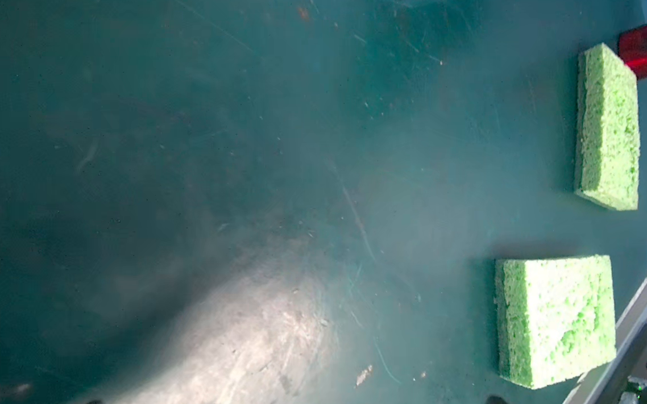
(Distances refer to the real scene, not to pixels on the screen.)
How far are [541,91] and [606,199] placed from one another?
10.4 cm

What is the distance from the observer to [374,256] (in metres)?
0.195

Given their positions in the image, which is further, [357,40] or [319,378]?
[357,40]

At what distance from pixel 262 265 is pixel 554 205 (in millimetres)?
251

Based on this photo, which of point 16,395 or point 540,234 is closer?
point 16,395

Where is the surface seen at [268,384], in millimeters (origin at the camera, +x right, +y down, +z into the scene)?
(-23, 71, 158)

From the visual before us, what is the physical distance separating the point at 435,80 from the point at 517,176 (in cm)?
9.7

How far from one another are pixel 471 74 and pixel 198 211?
19.6cm

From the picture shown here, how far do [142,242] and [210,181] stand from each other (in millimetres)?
32

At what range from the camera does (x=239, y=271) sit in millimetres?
152

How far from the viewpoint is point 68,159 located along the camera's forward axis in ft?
0.390

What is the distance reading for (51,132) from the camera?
117 millimetres

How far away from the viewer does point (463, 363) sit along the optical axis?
0.233m

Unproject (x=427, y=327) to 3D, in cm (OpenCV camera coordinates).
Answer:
(5.6, 6.5, 21.6)

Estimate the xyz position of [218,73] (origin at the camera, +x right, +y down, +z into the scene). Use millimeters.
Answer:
(-43, -48, 151)

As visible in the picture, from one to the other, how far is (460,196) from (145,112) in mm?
182

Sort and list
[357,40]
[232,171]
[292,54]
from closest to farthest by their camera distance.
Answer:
[232,171] → [292,54] → [357,40]

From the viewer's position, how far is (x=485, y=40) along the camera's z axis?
0.869 ft

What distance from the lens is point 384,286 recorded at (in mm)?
198

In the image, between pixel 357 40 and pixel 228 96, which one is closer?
pixel 228 96

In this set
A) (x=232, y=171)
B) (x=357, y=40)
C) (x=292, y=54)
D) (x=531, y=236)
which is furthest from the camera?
(x=531, y=236)

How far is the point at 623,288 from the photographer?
378 millimetres

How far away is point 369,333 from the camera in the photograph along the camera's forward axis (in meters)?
0.191
